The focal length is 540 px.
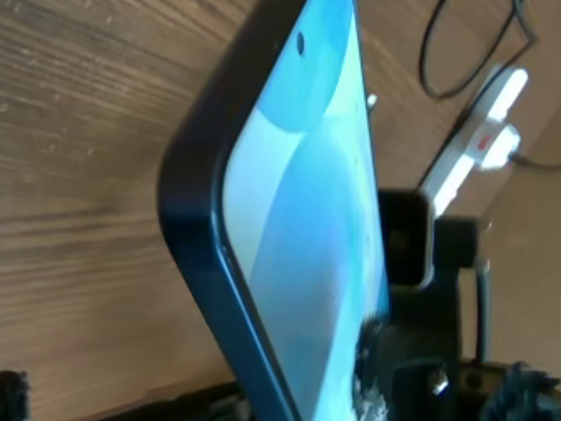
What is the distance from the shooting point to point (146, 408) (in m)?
0.48

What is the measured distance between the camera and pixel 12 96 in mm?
229

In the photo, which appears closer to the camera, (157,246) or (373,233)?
(373,233)

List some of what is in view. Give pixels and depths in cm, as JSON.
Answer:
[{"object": "phone", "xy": [294, 226], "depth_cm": 8.1}]

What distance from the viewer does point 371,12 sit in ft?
1.25

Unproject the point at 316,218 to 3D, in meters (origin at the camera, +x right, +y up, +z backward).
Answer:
(0.006, -0.001, -0.091)

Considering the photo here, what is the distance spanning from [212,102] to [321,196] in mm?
33

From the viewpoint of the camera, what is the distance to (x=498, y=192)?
945mm

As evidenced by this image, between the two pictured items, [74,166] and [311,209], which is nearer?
[311,209]

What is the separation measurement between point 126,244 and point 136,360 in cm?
13.2

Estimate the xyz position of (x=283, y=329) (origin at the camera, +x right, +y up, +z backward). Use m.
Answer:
(0.000, -0.018, -0.081)

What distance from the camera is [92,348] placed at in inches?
14.80

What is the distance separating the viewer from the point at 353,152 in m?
0.11

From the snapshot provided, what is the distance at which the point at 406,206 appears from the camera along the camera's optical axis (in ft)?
0.76

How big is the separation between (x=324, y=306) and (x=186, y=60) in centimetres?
22.0

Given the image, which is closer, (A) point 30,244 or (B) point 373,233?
(B) point 373,233

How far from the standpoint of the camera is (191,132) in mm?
62

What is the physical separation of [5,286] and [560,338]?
2.810 ft
